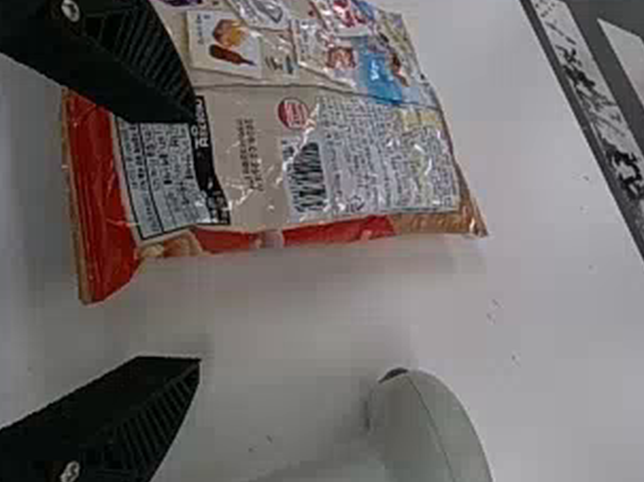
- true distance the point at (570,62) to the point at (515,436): 260.5cm
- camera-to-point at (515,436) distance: 25.7cm
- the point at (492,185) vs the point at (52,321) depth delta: 15.7cm
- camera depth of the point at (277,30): 22.8cm
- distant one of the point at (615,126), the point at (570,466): the point at (615,126)
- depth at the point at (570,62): 230.9cm
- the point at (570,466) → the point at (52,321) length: 28.5cm
